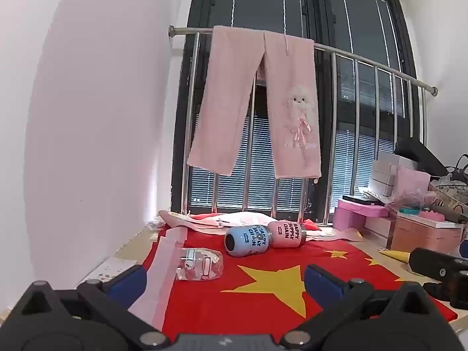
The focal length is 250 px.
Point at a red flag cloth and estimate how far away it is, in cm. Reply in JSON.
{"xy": [201, 308], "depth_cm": 38.4}
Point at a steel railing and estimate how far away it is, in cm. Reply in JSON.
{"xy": [357, 60], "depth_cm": 95.6}
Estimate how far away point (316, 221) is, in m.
1.15
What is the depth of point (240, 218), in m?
0.95
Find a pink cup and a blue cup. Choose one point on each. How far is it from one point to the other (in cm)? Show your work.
Pink cup: pixel (287, 235), depth ~ 71.5 cm
Blue cup: pixel (245, 241), depth ~ 62.2 cm
Offset across the image ~ 13.4 cm
Depth offset = 71.5 - 62.2 = 9.3 cm
Total distance = sqrt(offset across the image**2 + depth offset**2) = sqrt(13.4**2 + 9.3**2) = 16.3 cm
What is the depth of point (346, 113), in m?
1.08
